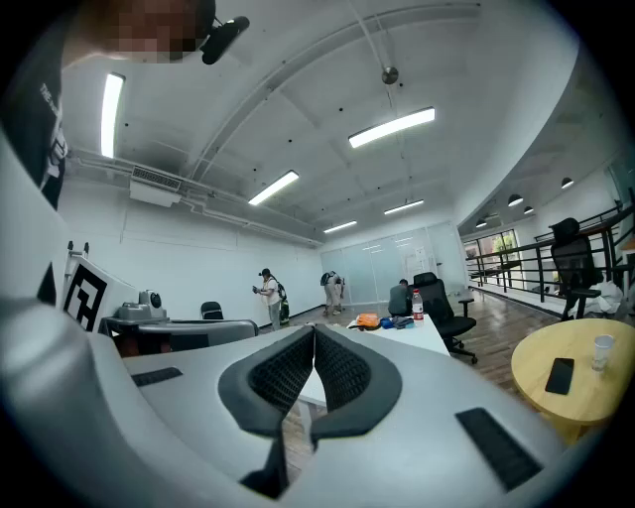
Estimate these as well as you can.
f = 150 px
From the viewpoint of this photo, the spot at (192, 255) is 115.8 in away.
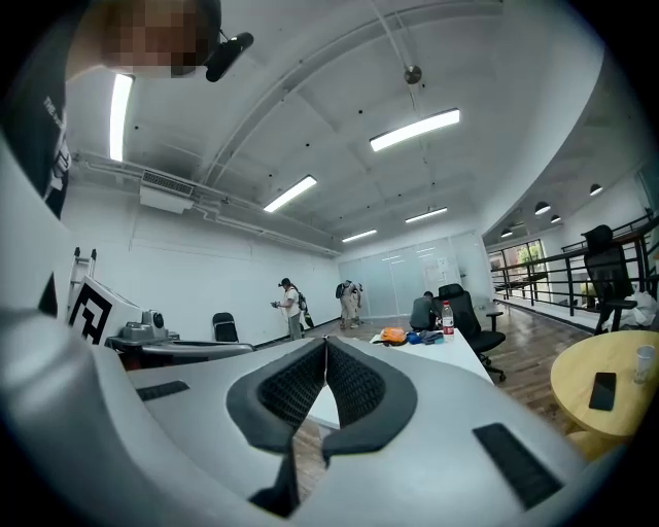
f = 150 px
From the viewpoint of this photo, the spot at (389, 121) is 83.3 in away.
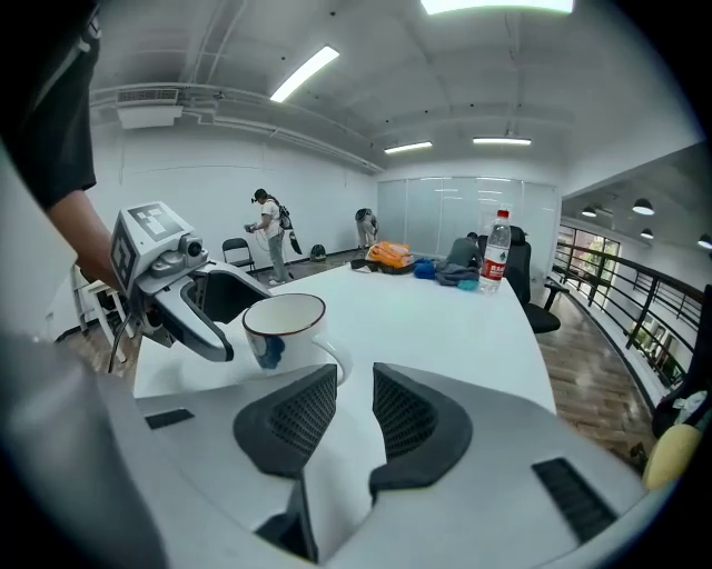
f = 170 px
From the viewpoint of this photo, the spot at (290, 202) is 144.1 in away.
